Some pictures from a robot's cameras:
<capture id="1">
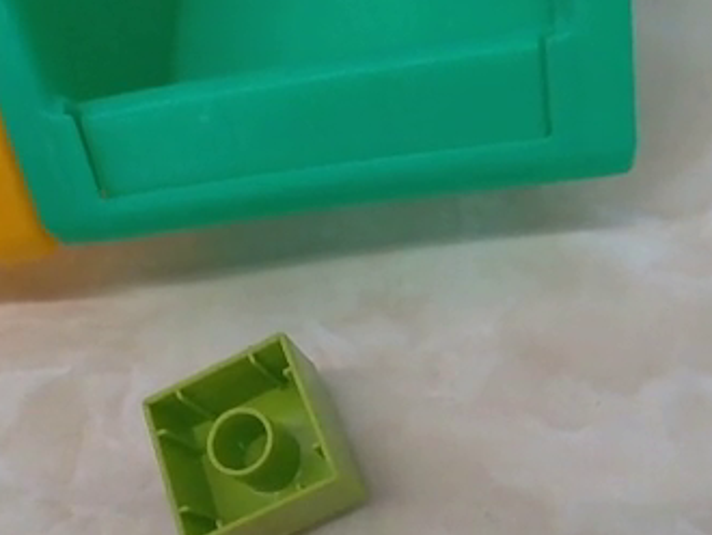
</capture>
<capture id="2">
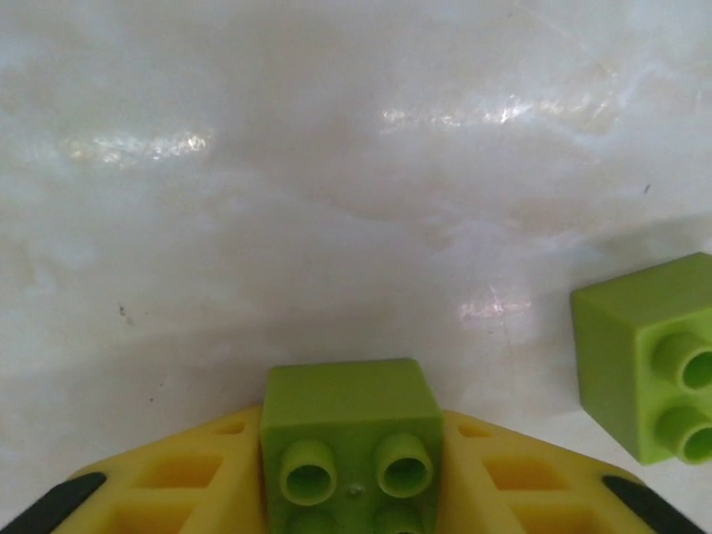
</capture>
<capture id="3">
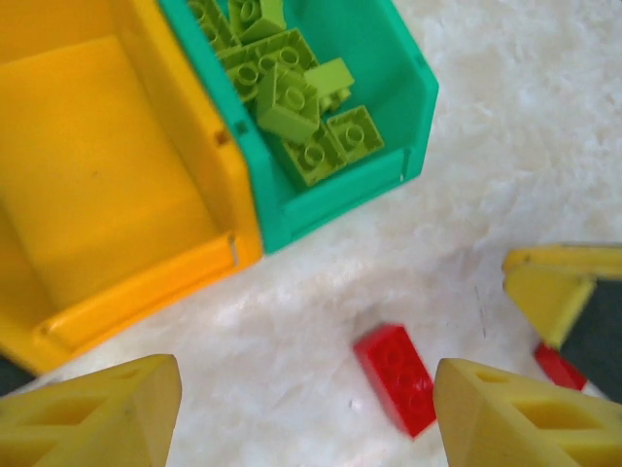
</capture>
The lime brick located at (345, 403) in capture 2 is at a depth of seventy-eight millimetres.
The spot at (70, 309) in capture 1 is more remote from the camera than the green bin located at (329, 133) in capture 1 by forty-seven millimetres.
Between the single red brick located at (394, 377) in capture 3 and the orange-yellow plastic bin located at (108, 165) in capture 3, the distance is two hundred sixteen millimetres.
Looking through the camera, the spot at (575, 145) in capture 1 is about one hundred fifty-six millimetres away.
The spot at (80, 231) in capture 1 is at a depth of one hundred seventy-eight millimetres.
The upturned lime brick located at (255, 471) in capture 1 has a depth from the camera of one hundred fifty-six millimetres.
